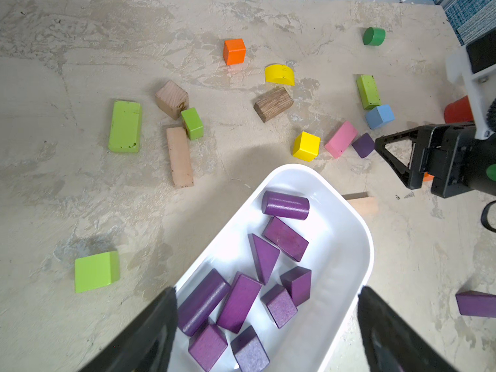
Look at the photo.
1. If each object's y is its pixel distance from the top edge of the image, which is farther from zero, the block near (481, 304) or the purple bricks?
The block
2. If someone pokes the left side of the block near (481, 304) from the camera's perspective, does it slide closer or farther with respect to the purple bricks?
Farther
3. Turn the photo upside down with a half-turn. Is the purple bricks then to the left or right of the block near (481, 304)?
Right
